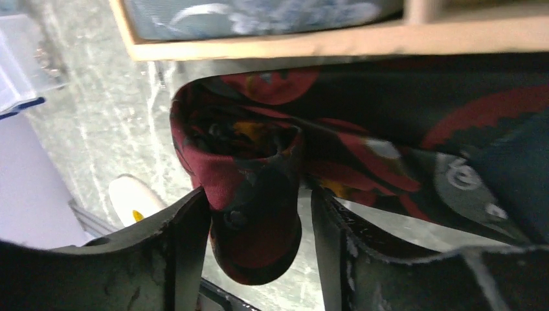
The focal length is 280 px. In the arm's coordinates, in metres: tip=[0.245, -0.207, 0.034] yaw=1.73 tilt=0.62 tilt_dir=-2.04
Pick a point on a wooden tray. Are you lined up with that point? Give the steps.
Wooden tray: pixel (492, 26)
Going straight down, the gripper lands at: (262, 190)
Gap right in the picture ≈ 0.072 m
Gap up in the picture ≈ 0.087 m
Picture right, in the arm's axes = (cos(yaw), sin(yaw)) = (cos(1.73), sin(1.73)) = (-0.159, 0.987)
Picture up, in the arm's axes = (-sin(yaw), cos(yaw)) = (-0.987, -0.159)
Move = gap right * picture right + gap up * picture up = 0.072 * (-0.159, 0.987) + 0.087 * (-0.987, -0.159) = (-0.097, 0.057) m
New position = tip + move = (0.245, -0.207) + (-0.097, 0.057) = (0.148, -0.150) m
Length of the move = sqrt((-0.097)^2 + 0.057^2) = 0.113 m
Lined up (within 0.02 m)? 0.113 >= 0.02, so no
